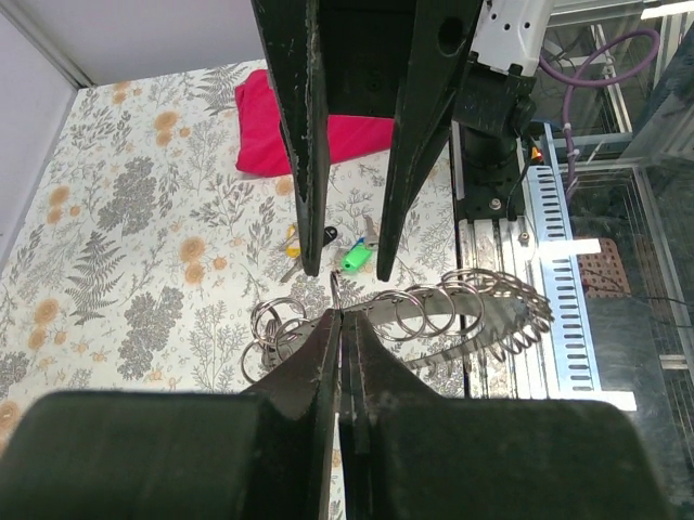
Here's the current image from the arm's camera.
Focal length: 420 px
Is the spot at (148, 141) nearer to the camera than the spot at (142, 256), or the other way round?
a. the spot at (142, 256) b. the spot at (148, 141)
a
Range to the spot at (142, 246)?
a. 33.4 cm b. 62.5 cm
b
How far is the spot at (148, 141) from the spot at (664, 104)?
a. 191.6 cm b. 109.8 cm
b
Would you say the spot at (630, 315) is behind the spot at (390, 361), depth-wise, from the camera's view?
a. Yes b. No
a
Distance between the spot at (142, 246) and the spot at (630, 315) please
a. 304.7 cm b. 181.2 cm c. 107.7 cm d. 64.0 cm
d
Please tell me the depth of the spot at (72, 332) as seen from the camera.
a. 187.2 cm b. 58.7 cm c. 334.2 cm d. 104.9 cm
b
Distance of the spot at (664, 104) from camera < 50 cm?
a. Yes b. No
b
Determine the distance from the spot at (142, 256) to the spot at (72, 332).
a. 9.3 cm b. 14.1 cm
b
